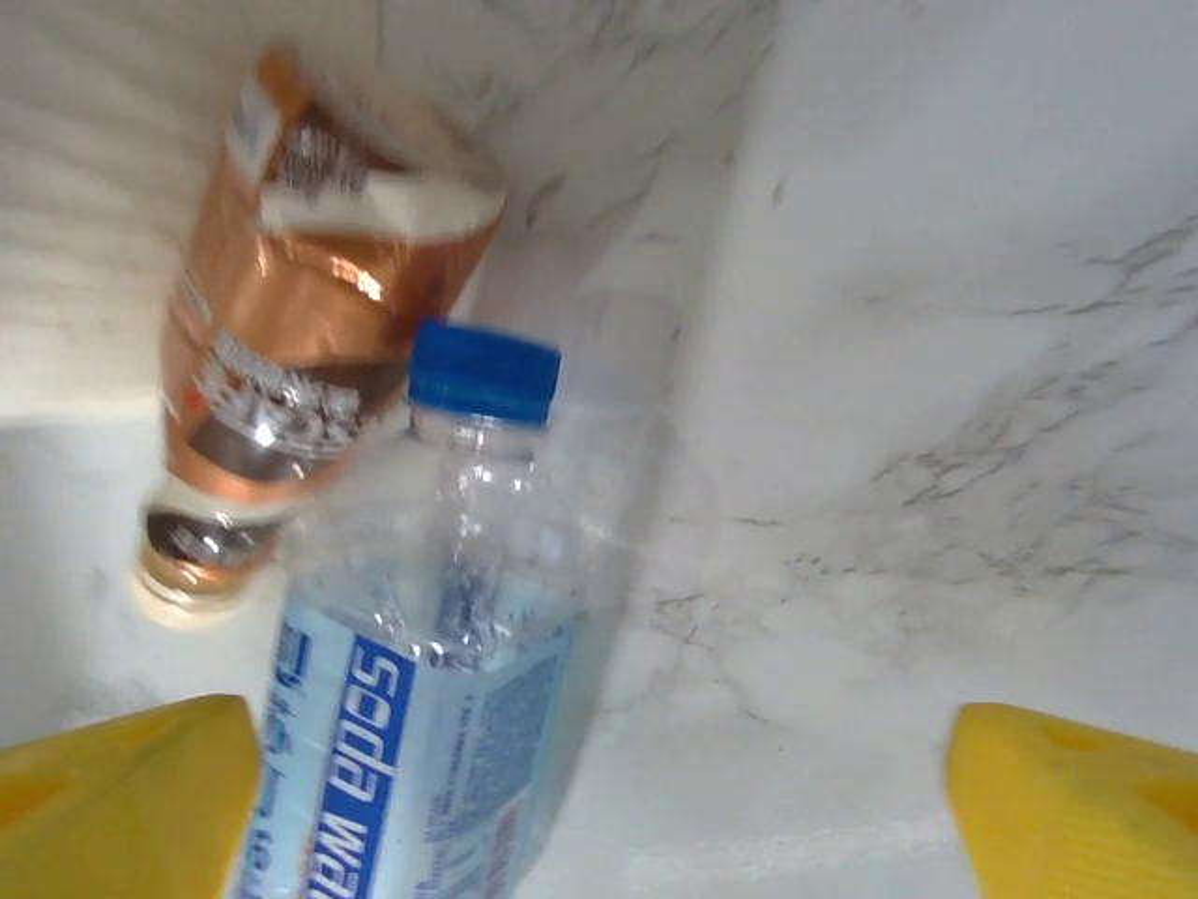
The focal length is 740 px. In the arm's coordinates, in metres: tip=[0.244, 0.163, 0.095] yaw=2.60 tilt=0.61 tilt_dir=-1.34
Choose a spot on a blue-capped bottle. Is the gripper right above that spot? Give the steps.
Blue-capped bottle: pixel (435, 607)
Spot straight below the gripper: (766, 610)
Gap right in the image ≈ -0.061 m
Gap up in the image ≈ 0.003 m
Image right, in the arm's axes = (cos(yaw), sin(yaw)) = (cos(2.60), sin(2.60)) = (-0.857, 0.516)
Image up, in the arm's axes = (-sin(yaw), cos(yaw)) = (-0.516, -0.857)
Move = gap right × image right + gap up × image up = -0.061 × (-0.857, 0.516) + 0.003 × (-0.516, -0.857) = (0.051, -0.034) m
Goal = tip + move = (0.244, 0.163) + (0.051, -0.034) = (0.295, 0.129) m
Length of the move = √(0.051² + (-0.034)²) = 0.061 m
Lined up (within 0.02 m)? 0.061 ≥ 0.02, so no
